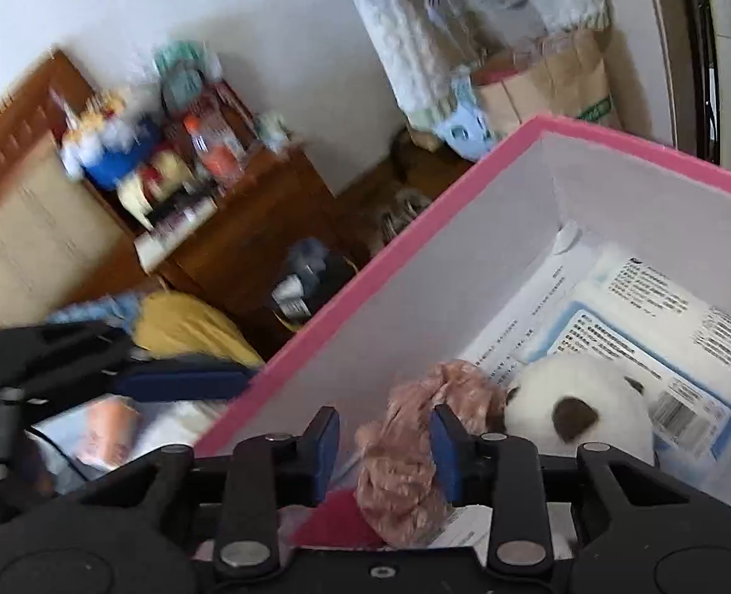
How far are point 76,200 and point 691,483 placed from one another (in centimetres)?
125.6

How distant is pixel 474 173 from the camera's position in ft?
0.78

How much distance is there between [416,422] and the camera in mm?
195

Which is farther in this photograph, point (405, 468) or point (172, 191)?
point (172, 191)

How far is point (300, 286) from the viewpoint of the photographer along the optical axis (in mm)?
1023

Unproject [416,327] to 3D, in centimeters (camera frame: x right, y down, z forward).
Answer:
(2.8, 1.7, 26.1)

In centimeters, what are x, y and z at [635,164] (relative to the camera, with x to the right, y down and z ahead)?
(13.6, -6.9, 20.3)

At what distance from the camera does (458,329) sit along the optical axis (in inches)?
11.24

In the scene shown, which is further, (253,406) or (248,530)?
(253,406)

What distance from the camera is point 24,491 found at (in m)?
0.12

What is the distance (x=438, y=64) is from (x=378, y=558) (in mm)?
933

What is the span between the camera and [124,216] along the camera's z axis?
3.587 ft

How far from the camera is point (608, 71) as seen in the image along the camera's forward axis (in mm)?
1011

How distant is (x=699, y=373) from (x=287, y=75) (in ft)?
4.41

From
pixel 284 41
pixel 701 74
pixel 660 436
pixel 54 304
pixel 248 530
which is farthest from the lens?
pixel 284 41

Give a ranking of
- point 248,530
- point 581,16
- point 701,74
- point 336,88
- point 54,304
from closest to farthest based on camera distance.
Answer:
1. point 248,530
2. point 701,74
3. point 581,16
4. point 54,304
5. point 336,88

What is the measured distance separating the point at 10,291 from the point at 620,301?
1.32m

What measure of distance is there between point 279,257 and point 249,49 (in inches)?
24.74

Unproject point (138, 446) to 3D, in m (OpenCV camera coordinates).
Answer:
(-0.416, 0.267, 0.754)

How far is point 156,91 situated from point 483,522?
1.15 meters

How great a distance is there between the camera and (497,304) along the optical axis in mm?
299

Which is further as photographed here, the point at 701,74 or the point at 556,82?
the point at 556,82

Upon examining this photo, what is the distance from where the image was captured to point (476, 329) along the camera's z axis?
0.973 ft
